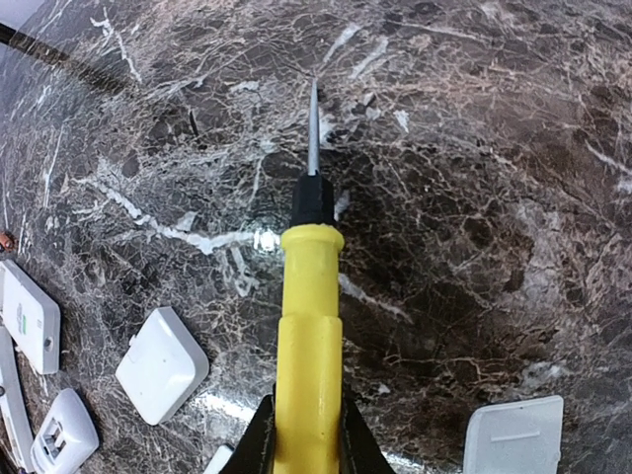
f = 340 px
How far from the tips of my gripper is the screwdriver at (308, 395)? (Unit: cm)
That's about 2.2 cm.

